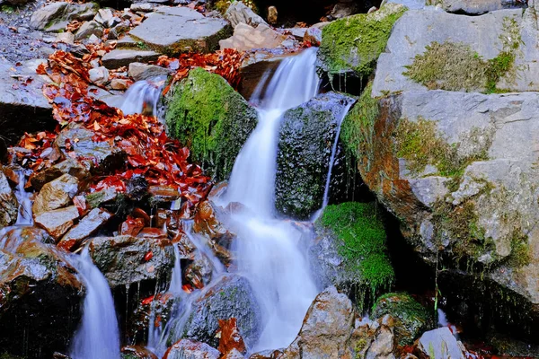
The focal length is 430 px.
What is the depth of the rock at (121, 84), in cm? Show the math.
Endpoints: (110, 82), (132, 83)
Actual span: about 39.4 cm
Apparent span = sqrt((132 - 110)^2 + (83 - 82)^2) = 22 px
Depth = focal length * actual span / apparent span = 430 * 39.4 / 22 = 770.1 cm
